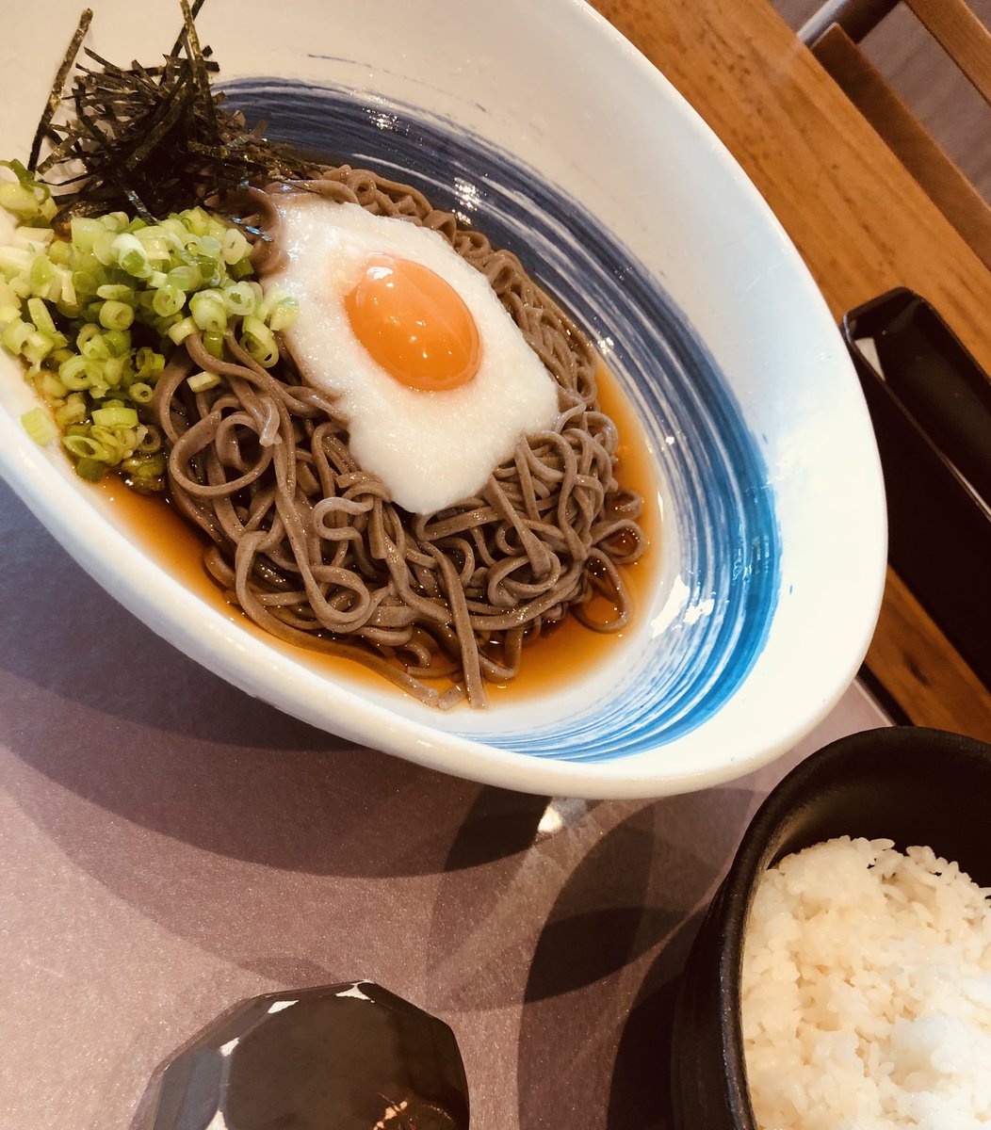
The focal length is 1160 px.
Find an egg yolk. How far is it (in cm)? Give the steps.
Location: (414, 324)
Opposite edges: (363, 269), (468, 380)
Size in the image = √((468 - 363)² + (380 - 269)²) = 153 px
True size ≈ 3.8 cm
Depth = focal length · true size / size in the image = 1160 · 3.8 / 153 = 28.8 cm
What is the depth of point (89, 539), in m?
0.200
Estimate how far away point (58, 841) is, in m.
0.227
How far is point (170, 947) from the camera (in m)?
0.226
